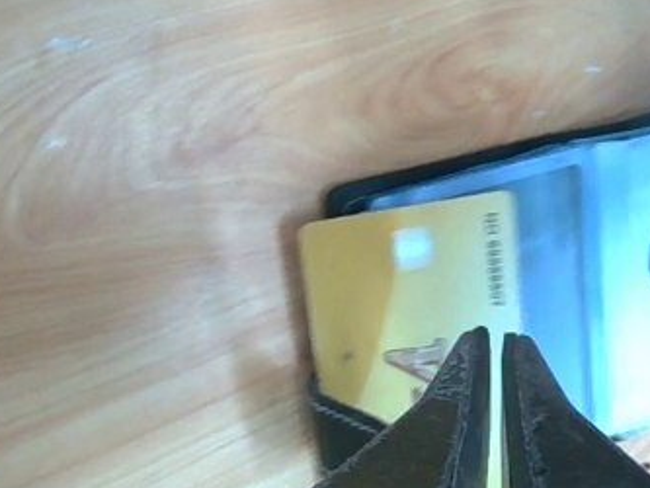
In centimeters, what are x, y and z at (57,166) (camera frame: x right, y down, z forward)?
(-4.9, -1.5, 17.5)

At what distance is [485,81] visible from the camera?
0.726 ft

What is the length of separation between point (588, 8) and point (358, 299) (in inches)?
4.36

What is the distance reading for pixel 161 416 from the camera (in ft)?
0.63

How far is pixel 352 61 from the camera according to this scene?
0.662ft

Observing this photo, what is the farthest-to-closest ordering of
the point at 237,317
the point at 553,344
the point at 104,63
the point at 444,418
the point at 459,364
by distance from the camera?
1. the point at 553,344
2. the point at 237,317
3. the point at 104,63
4. the point at 459,364
5. the point at 444,418

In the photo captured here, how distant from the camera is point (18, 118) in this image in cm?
17.1

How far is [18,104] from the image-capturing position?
170mm

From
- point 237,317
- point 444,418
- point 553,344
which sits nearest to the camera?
point 444,418

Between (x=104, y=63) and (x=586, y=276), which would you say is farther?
(x=586, y=276)

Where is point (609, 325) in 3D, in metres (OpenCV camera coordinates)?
(0.086, 0.024, 0.243)

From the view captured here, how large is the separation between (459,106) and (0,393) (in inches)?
4.84

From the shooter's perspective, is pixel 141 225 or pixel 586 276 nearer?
pixel 141 225

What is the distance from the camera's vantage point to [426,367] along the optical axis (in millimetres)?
210

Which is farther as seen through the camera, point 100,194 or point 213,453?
point 213,453

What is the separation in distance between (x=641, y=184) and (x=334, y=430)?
11.6 cm

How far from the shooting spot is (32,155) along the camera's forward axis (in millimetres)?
173

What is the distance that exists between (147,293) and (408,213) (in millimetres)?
60

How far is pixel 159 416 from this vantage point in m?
0.19

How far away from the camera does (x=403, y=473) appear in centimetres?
8.5

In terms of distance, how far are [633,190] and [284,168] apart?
109 millimetres

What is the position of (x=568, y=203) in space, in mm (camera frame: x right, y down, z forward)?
(68, -11, 228)

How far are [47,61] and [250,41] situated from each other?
4.1 cm
